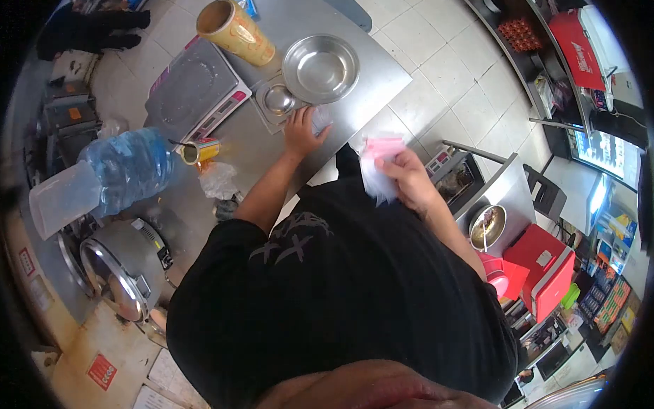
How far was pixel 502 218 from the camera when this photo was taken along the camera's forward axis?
76.4cm

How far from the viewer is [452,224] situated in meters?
0.366

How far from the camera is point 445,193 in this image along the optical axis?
48.11 inches

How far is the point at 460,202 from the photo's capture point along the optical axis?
128.4 cm

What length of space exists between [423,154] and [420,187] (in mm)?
1256

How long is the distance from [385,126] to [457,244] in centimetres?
120.0

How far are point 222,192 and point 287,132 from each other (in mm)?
325

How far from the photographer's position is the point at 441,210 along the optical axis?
0.364 m

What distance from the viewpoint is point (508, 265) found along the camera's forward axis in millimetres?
738

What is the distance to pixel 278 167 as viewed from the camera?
55.4cm

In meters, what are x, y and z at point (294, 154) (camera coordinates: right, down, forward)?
(-0.091, -0.138, 0.583)

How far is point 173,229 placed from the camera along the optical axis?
82.7cm

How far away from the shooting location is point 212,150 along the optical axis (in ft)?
1.998

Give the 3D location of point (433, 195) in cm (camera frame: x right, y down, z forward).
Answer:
(19.0, -1.6, 35.3)

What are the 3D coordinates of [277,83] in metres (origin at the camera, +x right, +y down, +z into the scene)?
(-0.159, -0.391, 0.606)
